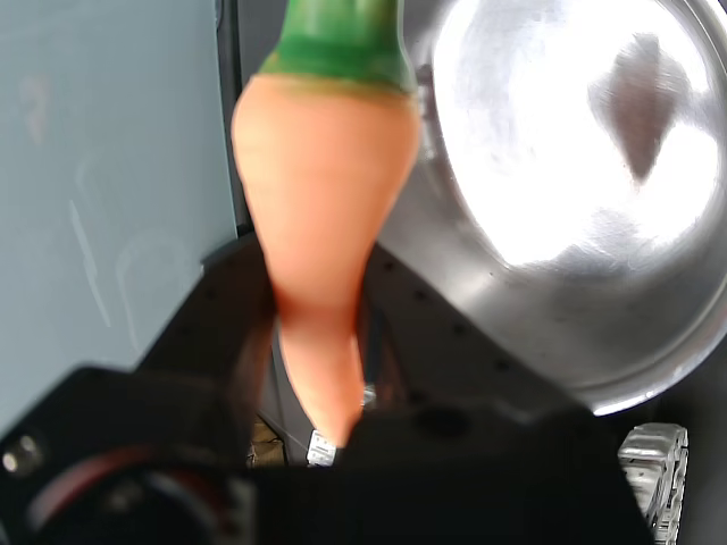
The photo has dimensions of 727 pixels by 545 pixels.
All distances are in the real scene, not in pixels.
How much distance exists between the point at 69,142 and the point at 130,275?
0.138 metres

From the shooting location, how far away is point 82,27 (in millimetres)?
298

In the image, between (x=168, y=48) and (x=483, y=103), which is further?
(x=168, y=48)

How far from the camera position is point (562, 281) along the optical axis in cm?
25.0

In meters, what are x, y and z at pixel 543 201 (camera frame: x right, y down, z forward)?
(0.104, -0.040, 0.248)

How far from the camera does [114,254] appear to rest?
39.3 centimetres

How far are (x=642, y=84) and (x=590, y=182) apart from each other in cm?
6.2

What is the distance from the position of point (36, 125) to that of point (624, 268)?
16.35 inches

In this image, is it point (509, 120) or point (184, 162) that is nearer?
point (509, 120)

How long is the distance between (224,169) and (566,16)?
34.0cm

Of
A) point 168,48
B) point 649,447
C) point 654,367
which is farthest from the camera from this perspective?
point 168,48

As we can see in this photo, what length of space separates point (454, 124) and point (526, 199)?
5.9 centimetres

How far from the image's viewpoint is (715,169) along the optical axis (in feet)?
0.562

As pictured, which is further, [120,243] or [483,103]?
[120,243]

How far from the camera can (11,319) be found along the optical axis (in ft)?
1.105

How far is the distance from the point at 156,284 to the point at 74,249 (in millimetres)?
94

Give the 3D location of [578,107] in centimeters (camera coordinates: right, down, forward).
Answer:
(11.5, -8.6, 21.4)

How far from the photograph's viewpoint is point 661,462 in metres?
0.182

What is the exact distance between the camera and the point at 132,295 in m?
0.420

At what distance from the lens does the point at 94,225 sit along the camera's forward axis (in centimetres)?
37.1

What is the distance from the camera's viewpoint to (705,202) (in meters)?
0.180

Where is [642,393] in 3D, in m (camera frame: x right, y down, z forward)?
(0.103, 0.042, 0.143)

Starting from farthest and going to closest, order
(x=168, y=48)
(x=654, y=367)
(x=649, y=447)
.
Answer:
(x=168, y=48)
(x=649, y=447)
(x=654, y=367)
